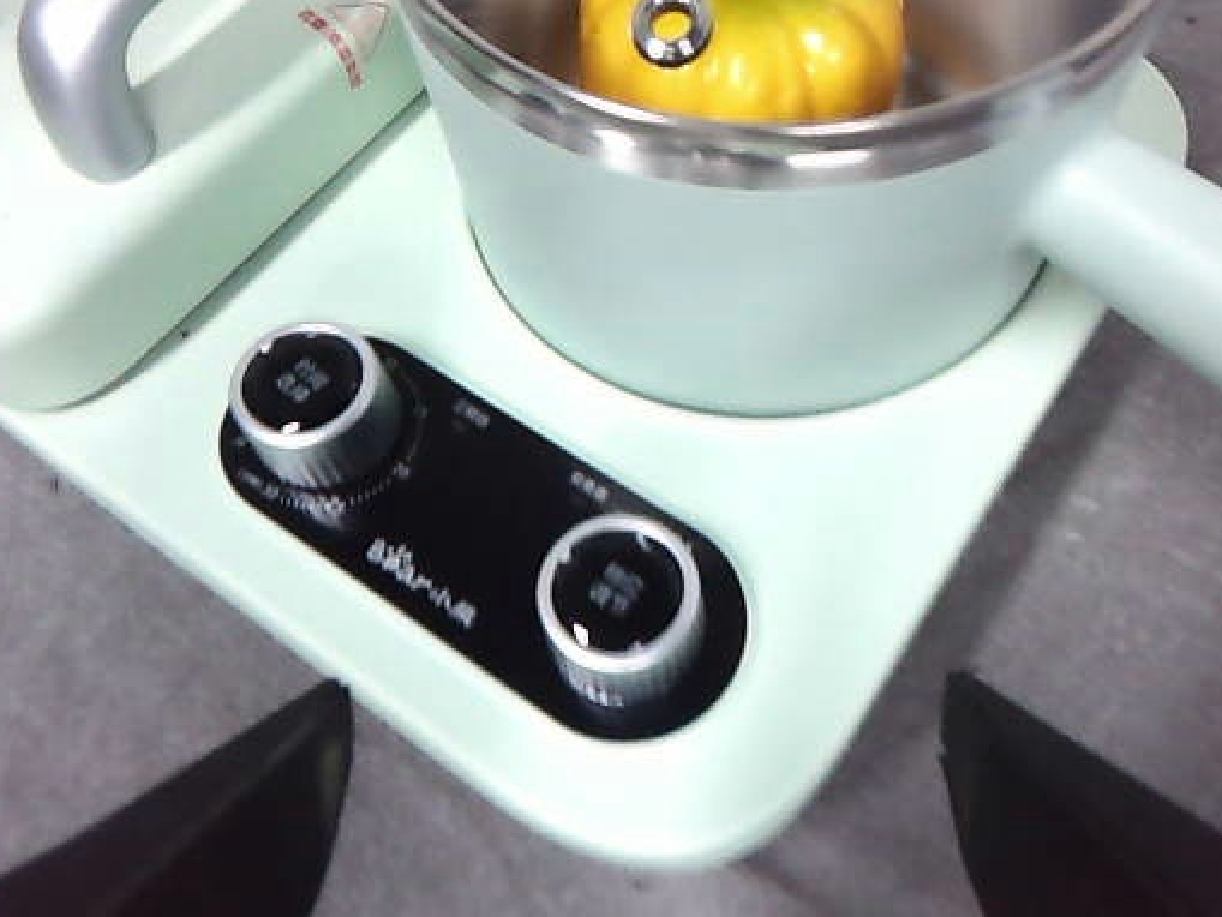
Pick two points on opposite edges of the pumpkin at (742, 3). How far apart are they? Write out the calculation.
True size ≈ 7.5 cm
Edges: (579, 3), (901, 3)
Apparent size = 901 − 579 = 322 px
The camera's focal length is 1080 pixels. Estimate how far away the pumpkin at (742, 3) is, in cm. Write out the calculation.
Depth = focal length × true size / apparent size = 1080 × 7.5 / 322 = 25.2 cm
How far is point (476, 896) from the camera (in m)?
0.260
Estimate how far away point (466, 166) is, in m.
0.230
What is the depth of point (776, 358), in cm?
23.2
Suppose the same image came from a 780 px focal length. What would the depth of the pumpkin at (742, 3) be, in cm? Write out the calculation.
Depth = focal length × true size / apparent size = 780 × 7.5 / 322 = 18.2 cm
